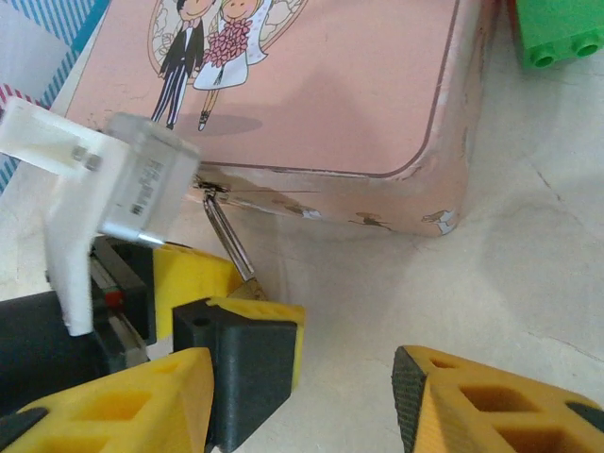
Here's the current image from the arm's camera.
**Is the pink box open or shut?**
Shut

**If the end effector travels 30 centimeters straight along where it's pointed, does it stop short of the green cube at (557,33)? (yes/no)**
No

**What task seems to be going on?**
A gripper seems to be handling a padlock at the front of a pink box.

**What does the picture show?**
A wrist or gripper camera view shows a worn pink box with a cartoon bride and groom on it, a yellow and black gripper holding something by a metal loop at the box's edge, and a green toy brick in the corner.

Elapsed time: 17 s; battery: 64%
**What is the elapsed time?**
The elapsed time is 17 seconds.

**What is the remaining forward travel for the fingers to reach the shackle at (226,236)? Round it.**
13 centimeters

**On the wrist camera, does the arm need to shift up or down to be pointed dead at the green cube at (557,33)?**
Up

